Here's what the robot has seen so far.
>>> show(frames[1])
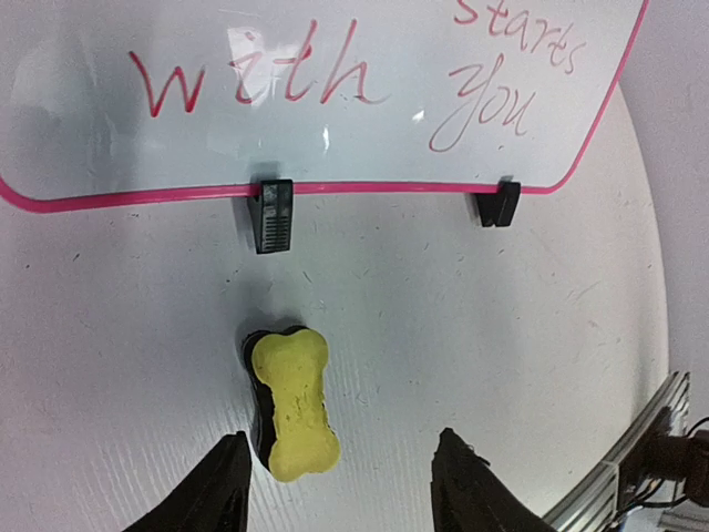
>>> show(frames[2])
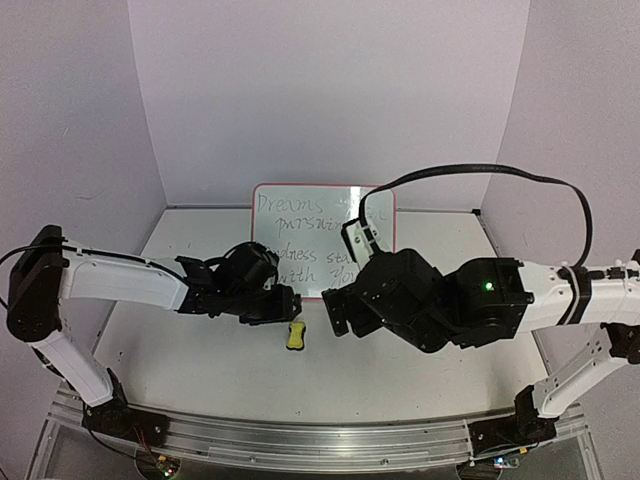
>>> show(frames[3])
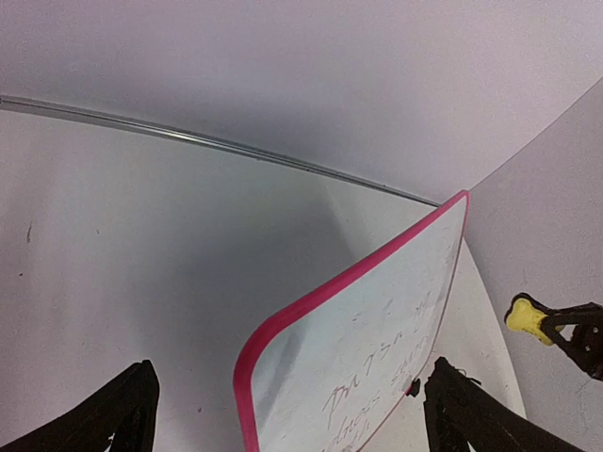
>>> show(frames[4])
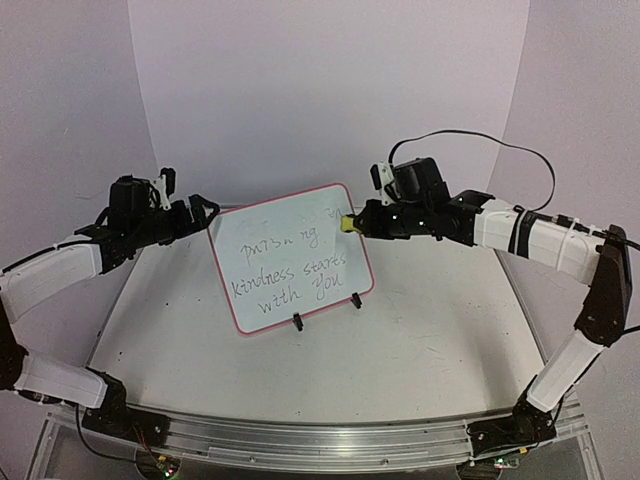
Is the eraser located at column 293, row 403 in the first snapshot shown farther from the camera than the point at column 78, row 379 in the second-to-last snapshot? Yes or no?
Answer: No.
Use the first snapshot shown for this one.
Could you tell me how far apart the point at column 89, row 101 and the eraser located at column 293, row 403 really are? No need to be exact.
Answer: Approx. 147mm.
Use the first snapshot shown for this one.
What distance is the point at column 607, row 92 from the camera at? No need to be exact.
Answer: Approx. 204mm.
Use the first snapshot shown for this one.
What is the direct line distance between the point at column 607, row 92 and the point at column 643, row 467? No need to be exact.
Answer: Approx. 470mm.
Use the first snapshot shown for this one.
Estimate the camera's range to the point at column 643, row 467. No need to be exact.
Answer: Approx. 341mm.
